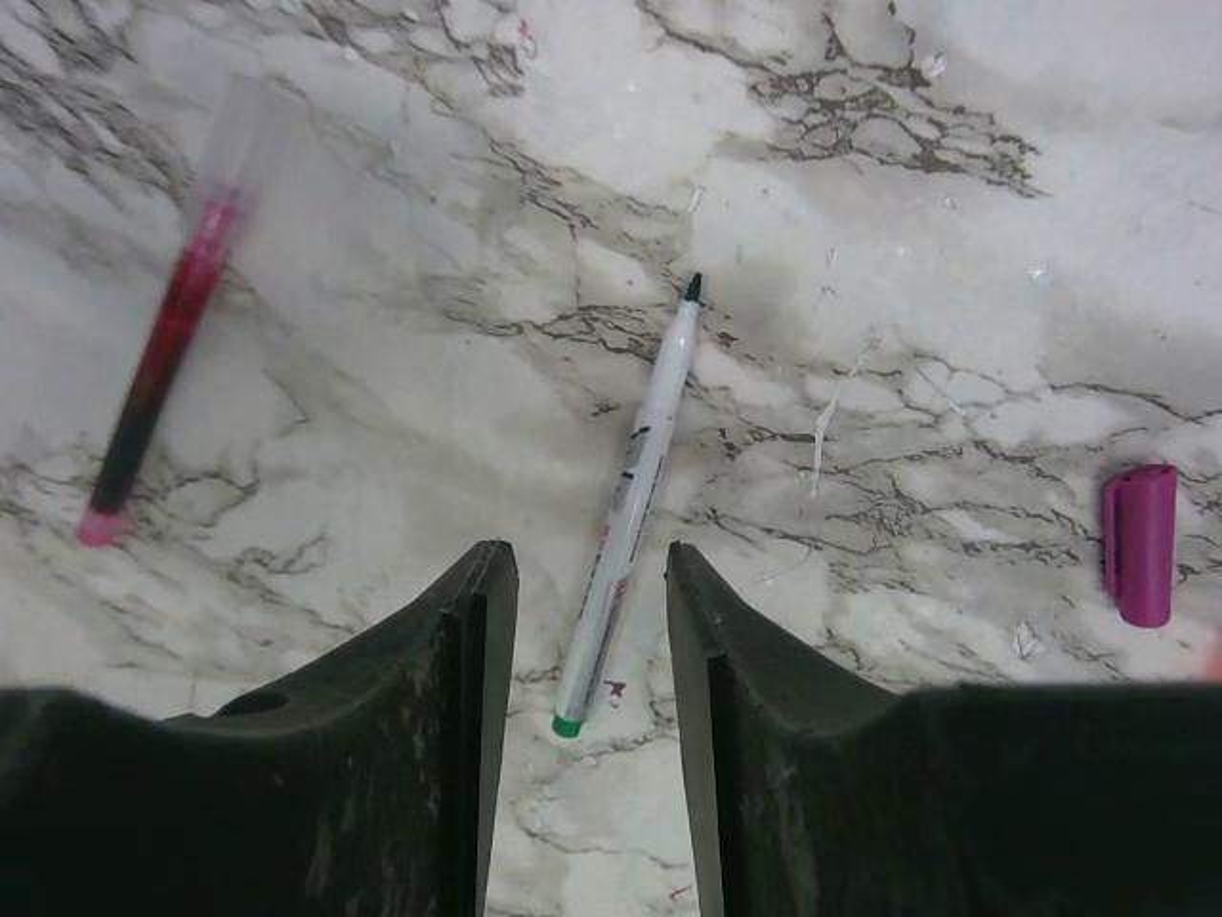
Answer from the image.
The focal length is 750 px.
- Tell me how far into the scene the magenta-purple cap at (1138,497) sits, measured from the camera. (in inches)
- Approximately 7.1 inches.
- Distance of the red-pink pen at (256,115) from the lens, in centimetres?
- About 18.6 centimetres.
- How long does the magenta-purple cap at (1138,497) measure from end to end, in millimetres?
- 41 millimetres or so.
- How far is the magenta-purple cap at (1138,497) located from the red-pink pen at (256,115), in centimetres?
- ~23.8 centimetres
